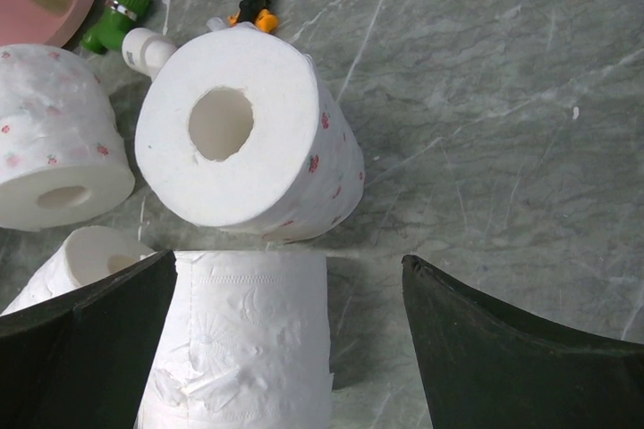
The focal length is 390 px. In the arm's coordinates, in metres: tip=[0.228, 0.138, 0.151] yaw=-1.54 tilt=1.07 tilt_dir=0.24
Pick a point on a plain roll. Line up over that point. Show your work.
Plain roll: pixel (241, 375)
Where the gripper would land: (365, 268)
Offset right in the image ≈ -0.042 m
Offset up in the image ≈ -0.055 m
Image right, in the arm's axes = (cos(yaw), sin(yaw)) = (cos(-1.54), sin(-1.54)) = (0.031, -1.000)
Image up, in the arm's axes = (-sin(yaw), cos(yaw)) = (1.000, 0.031)
Move = offset right × image right + offset up × image up = -0.042 × (0.031, -1.000) + (-0.055) × (1.000, 0.031) = (-0.056, 0.040) m
New position = tip + move = (0.228, 0.138) + (-0.056, 0.040) = (0.172, 0.178) m
Distance to move = √((-0.056)² + 0.040²) = 0.069 m
Already lined up (within 0.02 m)? 0.069 ≥ 0.02, so no
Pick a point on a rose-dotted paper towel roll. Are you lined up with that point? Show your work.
Rose-dotted paper towel roll: pixel (52, 176)
Where the gripper would land: (365, 268)
Offset right in the image ≈ -0.211 m
Offset up in the image ≈ 0.067 m
Image right, in the arm's axes = (cos(yaw), sin(yaw)) = (cos(-1.54), sin(-1.54)) = (0.031, -1.000)
Image up, in the arm's axes = (-sin(yaw), cos(yaw)) = (1.000, 0.031)
Move = offset right × image right + offset up × image up = -0.211 × (0.031, -1.000) + 0.067 × (1.000, 0.031) = (0.060, 0.213) m
New position = tip + move = (0.228, 0.138) + (0.060, 0.213) = (0.288, 0.351) m
Distance to move = √(0.060² + 0.213²) = 0.221 m
Lined up (within 0.02 m)? 0.221 ≥ 0.02, so no
